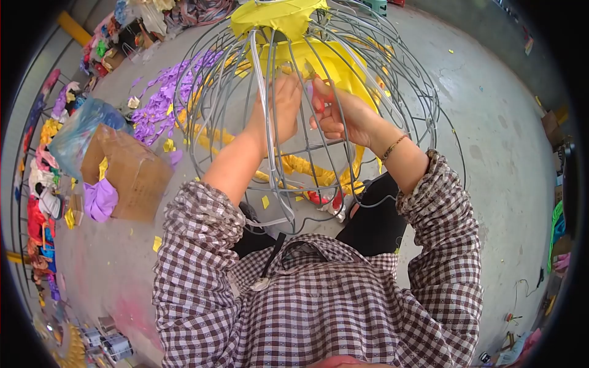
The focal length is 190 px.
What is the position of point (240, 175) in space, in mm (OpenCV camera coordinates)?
(-69, -22, 269)

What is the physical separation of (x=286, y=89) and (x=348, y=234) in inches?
57.90

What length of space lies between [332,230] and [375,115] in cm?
78.1

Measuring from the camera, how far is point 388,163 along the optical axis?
0.868 feet

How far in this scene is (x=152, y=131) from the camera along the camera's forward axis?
132.8 cm

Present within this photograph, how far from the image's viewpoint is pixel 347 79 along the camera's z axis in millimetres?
336

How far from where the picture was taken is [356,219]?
1527 mm

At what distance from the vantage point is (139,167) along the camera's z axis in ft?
2.85

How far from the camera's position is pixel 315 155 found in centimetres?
101.9

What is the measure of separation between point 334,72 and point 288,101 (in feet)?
0.48

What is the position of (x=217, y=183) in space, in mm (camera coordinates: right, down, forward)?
(-100, -11, 257)

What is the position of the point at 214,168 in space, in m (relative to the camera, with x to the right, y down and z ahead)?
(-0.108, -0.033, 0.263)

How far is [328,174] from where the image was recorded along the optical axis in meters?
0.49

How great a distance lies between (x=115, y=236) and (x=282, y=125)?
161.2 cm

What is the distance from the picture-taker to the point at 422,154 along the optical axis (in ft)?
0.76

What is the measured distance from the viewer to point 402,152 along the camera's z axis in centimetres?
23.9

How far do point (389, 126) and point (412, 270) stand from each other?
0.26 m
